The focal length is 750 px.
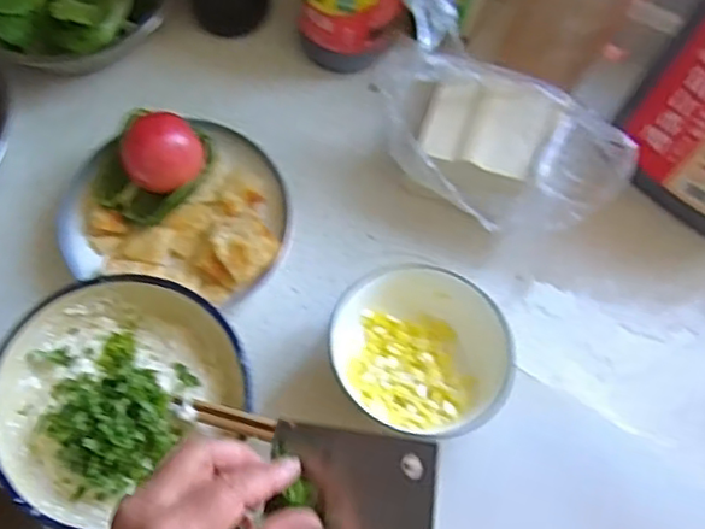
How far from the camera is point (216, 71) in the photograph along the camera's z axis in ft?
2.252

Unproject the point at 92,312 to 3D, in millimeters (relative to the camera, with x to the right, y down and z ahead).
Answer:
(-191, 35, 519)

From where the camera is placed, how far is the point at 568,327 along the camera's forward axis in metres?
0.624

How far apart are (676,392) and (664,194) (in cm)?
16.1

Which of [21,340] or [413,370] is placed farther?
[413,370]

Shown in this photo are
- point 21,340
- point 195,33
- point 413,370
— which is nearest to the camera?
point 21,340

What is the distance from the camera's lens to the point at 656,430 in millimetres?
601

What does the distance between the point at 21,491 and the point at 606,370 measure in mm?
436

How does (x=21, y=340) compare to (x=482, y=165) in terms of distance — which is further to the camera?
(x=482, y=165)

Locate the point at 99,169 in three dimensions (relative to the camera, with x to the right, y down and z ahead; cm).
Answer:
(-20.4, -7.6, 57.5)

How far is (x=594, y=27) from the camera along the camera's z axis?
0.639m

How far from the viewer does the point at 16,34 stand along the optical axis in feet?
2.026

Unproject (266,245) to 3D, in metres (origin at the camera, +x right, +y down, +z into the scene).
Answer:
(-0.069, -0.015, 0.568)

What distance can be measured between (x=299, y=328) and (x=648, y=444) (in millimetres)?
264

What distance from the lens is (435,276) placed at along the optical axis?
1.810ft

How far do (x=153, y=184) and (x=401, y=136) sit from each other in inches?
7.47

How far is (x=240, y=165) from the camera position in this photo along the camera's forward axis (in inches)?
24.36

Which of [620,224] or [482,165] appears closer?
[482,165]

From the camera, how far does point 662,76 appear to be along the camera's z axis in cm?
60.2

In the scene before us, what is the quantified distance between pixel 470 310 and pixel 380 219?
144mm

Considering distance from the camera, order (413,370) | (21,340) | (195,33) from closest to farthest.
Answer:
(21,340), (413,370), (195,33)

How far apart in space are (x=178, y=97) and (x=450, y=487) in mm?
396

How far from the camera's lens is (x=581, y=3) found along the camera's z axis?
2.017 ft
